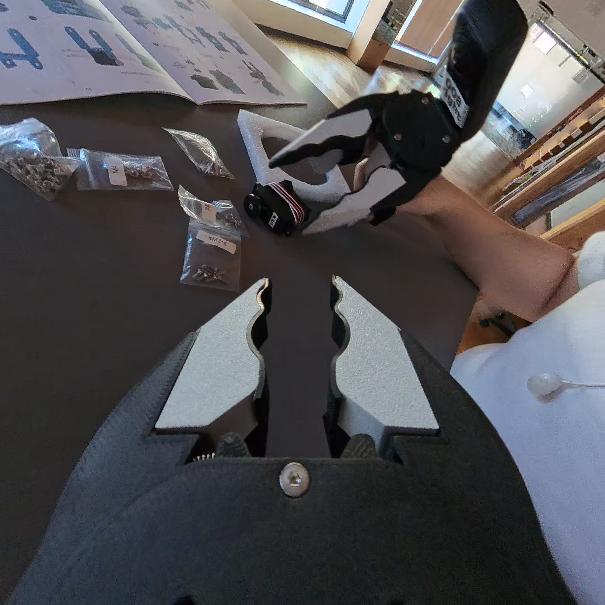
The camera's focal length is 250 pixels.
The point at (x=270, y=81) sits 0.389 m from the camera.
The point at (x=94, y=118) sits 0.208 m from the camera.
The point at (x=435, y=372) sits 0.077 m from the camera.
The point at (x=253, y=176) sits 0.264 m from the camera.
The point at (x=556, y=296) sits 0.320 m from the camera.
The point at (x=121, y=204) sits 0.183 m from the camera.
